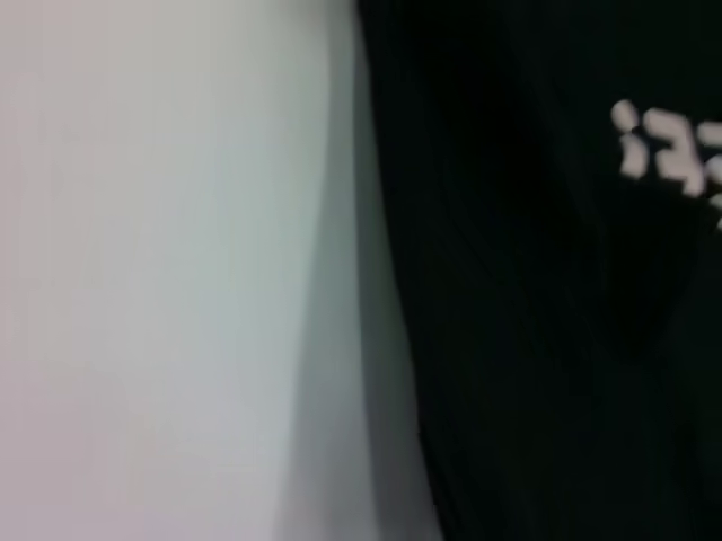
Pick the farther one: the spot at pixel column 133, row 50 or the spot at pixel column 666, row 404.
spot at pixel column 666, row 404
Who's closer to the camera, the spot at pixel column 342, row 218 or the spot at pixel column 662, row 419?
spot at pixel column 342, row 218
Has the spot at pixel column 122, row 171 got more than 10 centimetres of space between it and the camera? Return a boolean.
true
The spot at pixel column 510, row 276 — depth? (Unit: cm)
25.2
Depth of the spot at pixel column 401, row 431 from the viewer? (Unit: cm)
21.4
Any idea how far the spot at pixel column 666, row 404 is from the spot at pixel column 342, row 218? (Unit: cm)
15.0
